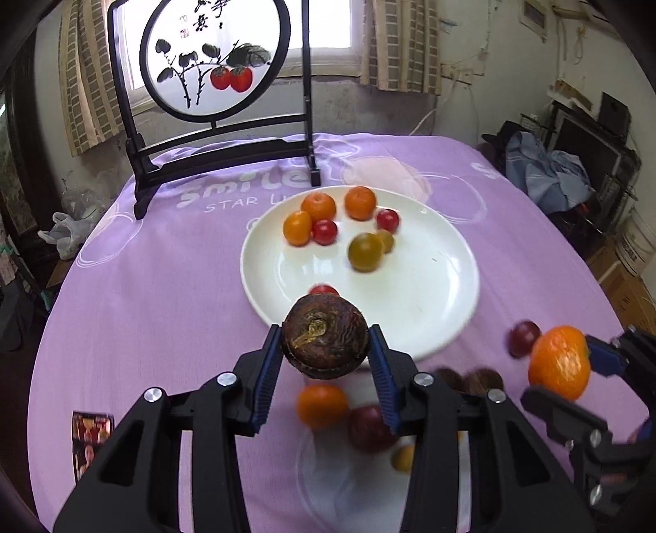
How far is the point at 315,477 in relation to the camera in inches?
5.70

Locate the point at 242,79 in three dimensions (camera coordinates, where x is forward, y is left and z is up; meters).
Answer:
(0.299, 0.129, 0.300)

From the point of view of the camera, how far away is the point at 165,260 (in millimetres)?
293

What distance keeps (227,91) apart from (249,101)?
0.046 m

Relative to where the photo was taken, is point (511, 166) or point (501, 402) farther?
point (511, 166)

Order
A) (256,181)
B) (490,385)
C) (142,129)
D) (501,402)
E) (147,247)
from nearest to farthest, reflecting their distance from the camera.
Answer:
(501,402) < (490,385) < (147,247) < (256,181) < (142,129)

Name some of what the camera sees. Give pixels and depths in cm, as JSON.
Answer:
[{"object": "purple tabletop", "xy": [156, 295], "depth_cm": 25.5}, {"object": "white plate", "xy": [430, 295], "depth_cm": 25.3}]

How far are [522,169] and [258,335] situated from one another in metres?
1.168

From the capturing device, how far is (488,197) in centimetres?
38.4

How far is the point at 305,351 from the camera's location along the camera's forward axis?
0.106 meters

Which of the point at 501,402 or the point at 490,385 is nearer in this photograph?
the point at 501,402

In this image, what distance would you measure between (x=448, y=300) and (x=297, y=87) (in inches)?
39.14

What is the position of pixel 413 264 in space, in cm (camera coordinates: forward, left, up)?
(28.3, -10.5, 0.7)

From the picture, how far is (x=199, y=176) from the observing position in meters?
0.440

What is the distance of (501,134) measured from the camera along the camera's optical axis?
846 mm

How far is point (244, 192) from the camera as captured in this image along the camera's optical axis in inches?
15.23

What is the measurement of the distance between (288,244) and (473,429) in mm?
272

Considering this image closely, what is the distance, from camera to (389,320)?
0.768 feet
